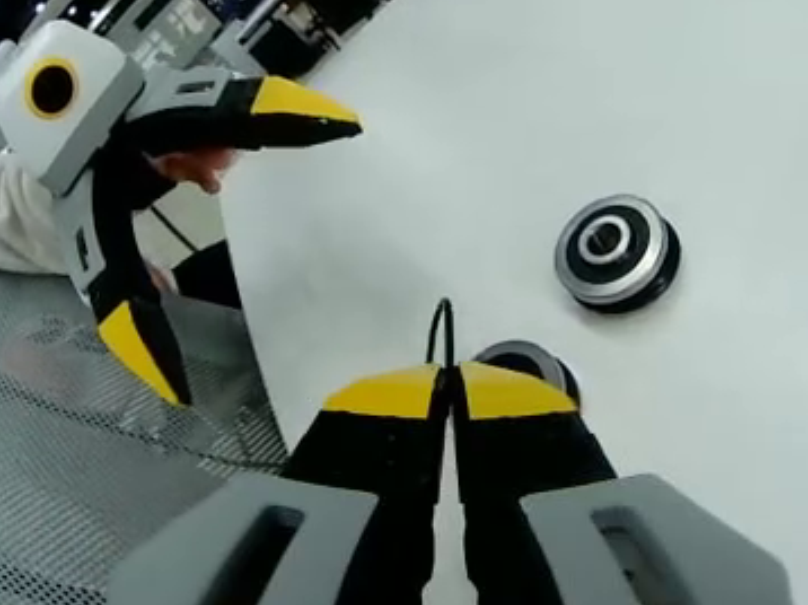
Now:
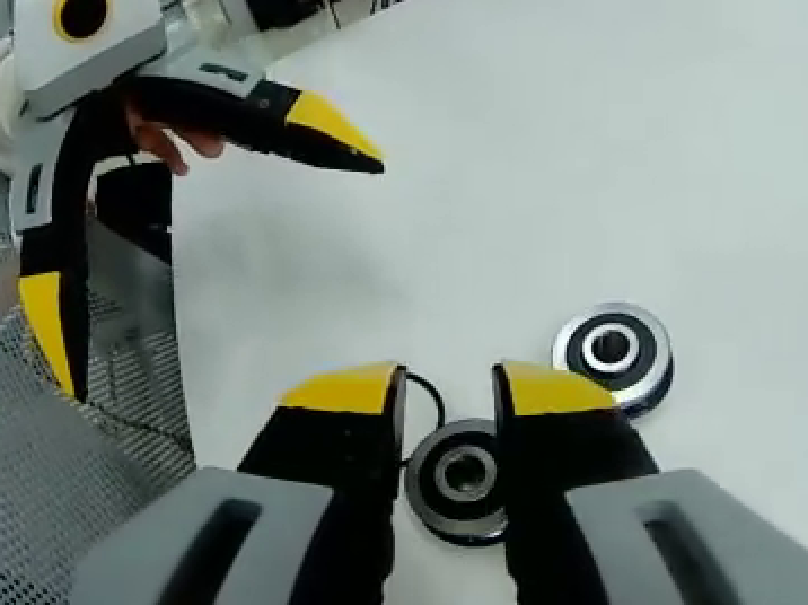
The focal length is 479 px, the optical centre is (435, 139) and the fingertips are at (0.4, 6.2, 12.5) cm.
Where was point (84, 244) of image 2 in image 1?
[153, 285]
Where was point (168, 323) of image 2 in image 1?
[255, 365]
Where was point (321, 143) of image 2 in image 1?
[293, 123]
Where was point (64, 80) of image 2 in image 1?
[66, 152]
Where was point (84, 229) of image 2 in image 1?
[147, 272]
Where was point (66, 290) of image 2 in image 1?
[139, 313]
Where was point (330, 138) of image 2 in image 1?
[298, 116]
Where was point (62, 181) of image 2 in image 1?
[105, 232]
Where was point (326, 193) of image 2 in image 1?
[351, 191]
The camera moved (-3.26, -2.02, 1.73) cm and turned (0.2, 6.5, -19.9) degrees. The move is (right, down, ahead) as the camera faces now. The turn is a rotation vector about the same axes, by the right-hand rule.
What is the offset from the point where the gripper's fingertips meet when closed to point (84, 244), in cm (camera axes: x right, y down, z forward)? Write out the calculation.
Match in image 1: (153, 285)
Lens distortion: too large to triangulate
Estimated depth ≈ 15.9 cm
Right of the camera ≈ -14.8 cm
Down from the camera ≈ 4.5 cm
From the fingertips = (right, down, depth) − fingertips = (-14.8, 4.5, 15.9) − (0.4, 6.2, 12.5) = (-15.2, -1.7, 3.4) cm
Between the fingers? no
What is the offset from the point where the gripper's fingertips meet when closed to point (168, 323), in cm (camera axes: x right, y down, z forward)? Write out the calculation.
Match in image 1: (255, 365)
Lens distortion: too large to triangulate
Estimated depth ≈ 24.6 cm
Right of the camera ≈ -16.5 cm
Down from the camera ≈ 11.4 cm
From the fingertips = (right, down, depth) − fingertips = (-16.5, 11.4, 24.6) − (0.4, 6.2, 12.5) = (-16.9, 5.2, 12.1) cm
Between the fingers? no
